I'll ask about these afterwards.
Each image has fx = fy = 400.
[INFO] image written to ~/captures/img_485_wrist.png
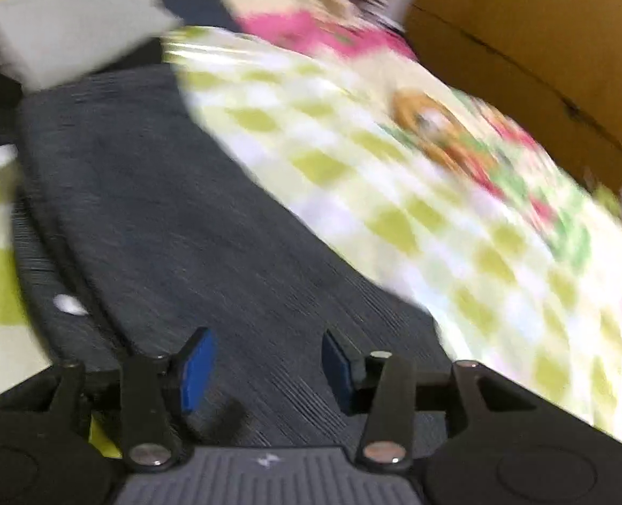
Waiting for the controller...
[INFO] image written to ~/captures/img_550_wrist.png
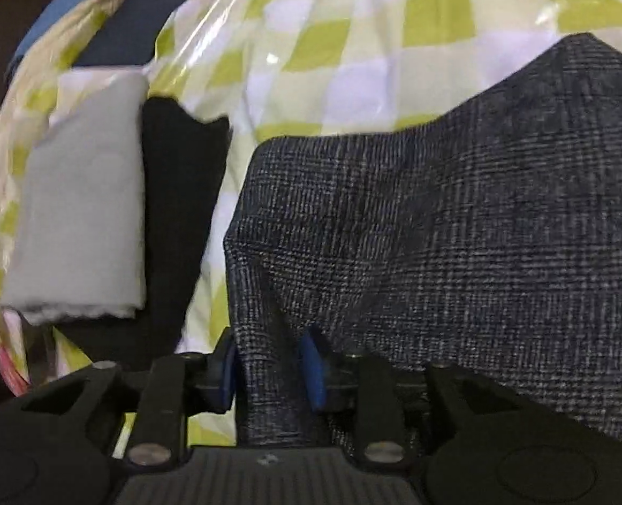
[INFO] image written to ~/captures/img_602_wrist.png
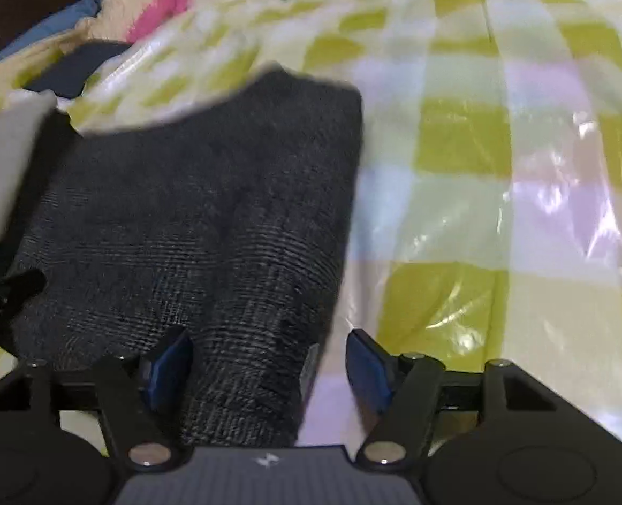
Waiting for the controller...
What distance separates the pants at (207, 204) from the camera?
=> 20.9 centimeters
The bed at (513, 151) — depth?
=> 18.6 centimeters
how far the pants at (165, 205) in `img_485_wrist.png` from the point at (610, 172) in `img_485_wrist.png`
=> 230.9 centimeters
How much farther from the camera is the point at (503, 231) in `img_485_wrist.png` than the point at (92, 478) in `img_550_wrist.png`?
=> 47.9 centimeters
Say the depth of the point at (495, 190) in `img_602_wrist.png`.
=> 17.7 centimeters
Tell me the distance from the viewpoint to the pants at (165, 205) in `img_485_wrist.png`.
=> 24.5 centimeters
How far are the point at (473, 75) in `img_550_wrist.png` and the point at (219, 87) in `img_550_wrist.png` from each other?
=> 23.9 centimeters
